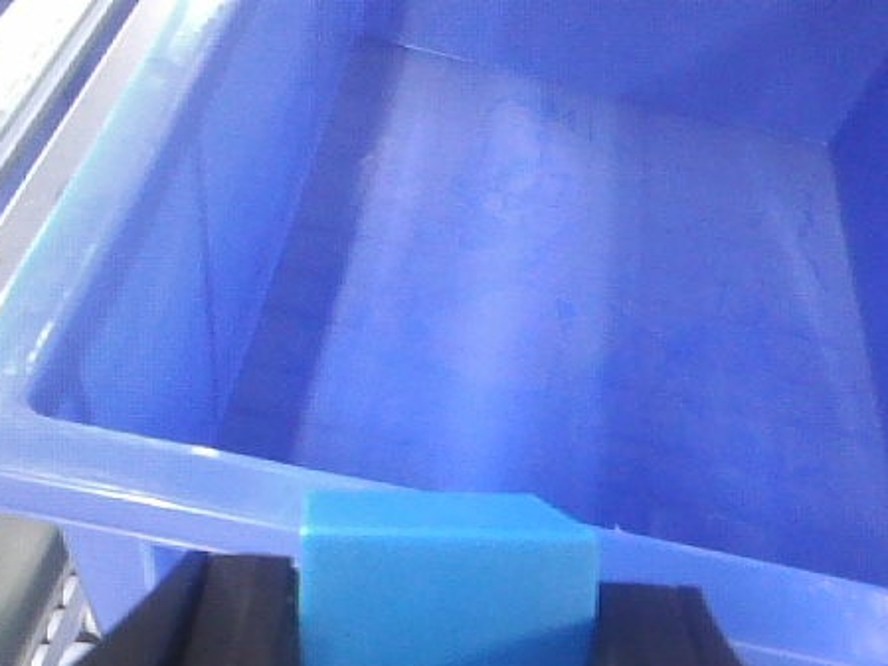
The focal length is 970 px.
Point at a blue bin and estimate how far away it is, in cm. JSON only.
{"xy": [707, 275], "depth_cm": 53.1}
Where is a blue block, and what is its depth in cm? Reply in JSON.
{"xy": [447, 603], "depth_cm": 10.4}
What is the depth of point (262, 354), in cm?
44.3
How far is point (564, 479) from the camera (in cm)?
43.2
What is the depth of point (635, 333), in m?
0.50
